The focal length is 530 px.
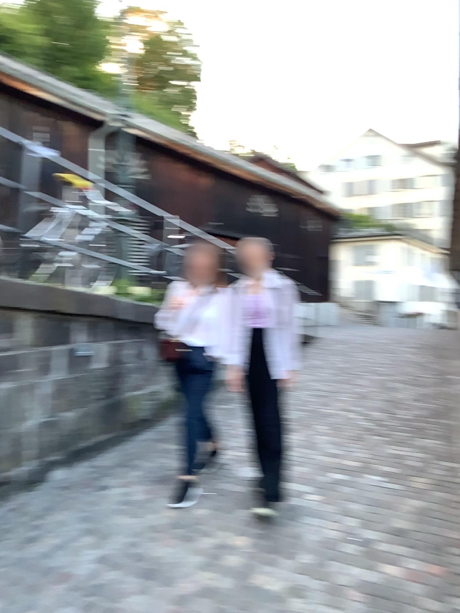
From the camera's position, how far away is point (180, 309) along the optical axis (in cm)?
363

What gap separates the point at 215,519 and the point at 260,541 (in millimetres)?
357

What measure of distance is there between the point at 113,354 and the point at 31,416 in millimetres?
1035

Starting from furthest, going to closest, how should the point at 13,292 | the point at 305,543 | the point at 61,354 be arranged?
1. the point at 61,354
2. the point at 13,292
3. the point at 305,543

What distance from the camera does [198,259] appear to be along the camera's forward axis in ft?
11.9

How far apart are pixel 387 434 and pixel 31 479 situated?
3000 mm

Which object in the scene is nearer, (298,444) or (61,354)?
(61,354)

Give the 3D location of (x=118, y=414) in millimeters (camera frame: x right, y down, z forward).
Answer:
(-961, 928, 4577)

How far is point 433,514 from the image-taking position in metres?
3.28

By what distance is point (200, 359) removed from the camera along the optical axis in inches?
140

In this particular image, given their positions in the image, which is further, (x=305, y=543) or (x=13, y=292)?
(x=13, y=292)

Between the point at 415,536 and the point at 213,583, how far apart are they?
121 cm

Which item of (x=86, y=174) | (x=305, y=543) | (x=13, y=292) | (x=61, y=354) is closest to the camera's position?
(x=305, y=543)

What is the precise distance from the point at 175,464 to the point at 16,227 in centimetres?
207

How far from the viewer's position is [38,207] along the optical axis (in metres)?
3.83

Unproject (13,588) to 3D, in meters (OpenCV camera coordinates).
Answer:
(-1.00, 1.30, 2.45)

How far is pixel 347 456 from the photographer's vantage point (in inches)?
167

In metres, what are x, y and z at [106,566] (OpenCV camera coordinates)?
(-0.62, 1.30, 2.66)

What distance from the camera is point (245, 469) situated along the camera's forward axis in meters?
3.95

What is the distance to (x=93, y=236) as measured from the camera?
4.71 m

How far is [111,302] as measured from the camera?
4276 mm

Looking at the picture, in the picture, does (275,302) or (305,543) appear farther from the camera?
(275,302)

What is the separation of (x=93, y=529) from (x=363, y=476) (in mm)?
1916
